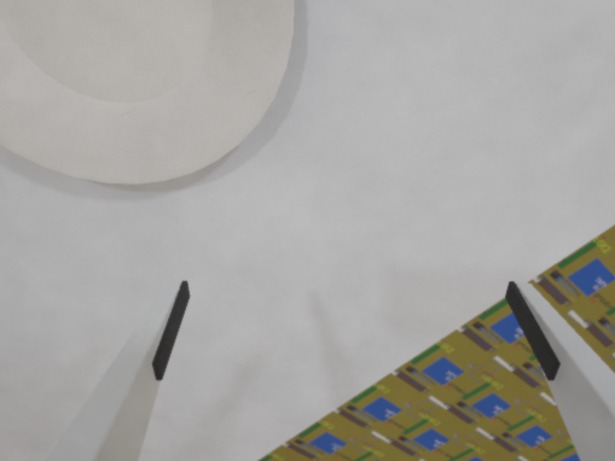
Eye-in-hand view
Prompt: Which one is more in the foreground, pixel (x=406, y=260) or the plate at pixel (x=111, y=36)?
Response: The plate at pixel (x=111, y=36) sits closer.

Prompt: How much extra depth does pixel (x=331, y=278) have over pixel (x=369, y=60) in inches?
Response: I'd say 3.1 inches.

Prompt: What's the z-distance of pixel (x=448, y=416) from the camera in inches?
Response: Close to 55.1 inches.

Prompt: camera to pixel (x=271, y=308) distance pls
In inches, please.
Response: It's about 12.4 inches away.

Prompt: Pixel (x=255, y=342) — depth in inches?
Response: Maybe 13.1 inches.

Prompt: camera to pixel (x=247, y=447) distance pls
In inches, please.
Response: 15.9 inches or so.

